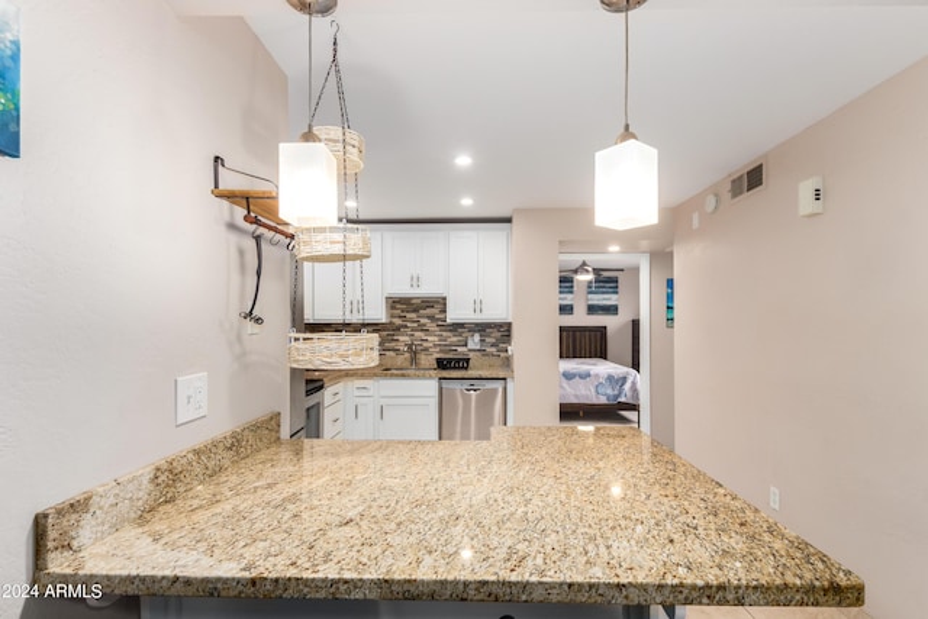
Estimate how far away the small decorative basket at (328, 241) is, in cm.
134.7
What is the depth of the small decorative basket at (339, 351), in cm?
123.0
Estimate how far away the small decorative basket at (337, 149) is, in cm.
136.7
